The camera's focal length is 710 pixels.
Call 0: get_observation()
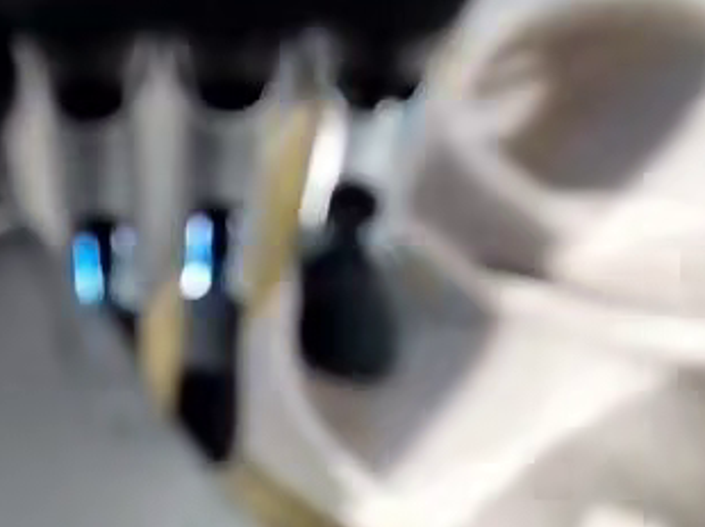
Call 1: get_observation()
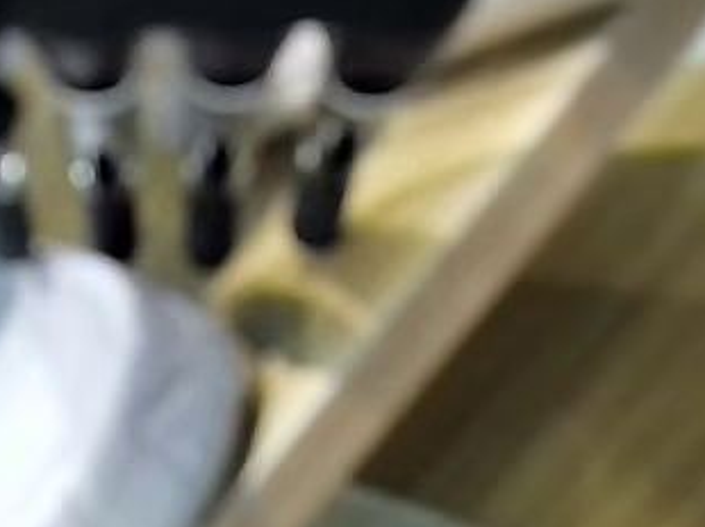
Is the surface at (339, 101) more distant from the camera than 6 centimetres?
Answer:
yes
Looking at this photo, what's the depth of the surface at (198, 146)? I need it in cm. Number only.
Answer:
12.9
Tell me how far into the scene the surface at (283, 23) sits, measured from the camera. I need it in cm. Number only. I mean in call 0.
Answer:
7.8
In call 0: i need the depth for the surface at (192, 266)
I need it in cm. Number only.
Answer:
10.9
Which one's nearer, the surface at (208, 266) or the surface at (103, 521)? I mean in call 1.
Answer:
surface at (103, 521)
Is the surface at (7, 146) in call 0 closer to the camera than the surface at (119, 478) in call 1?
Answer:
yes
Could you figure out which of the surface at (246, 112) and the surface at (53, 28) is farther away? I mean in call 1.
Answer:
surface at (246, 112)
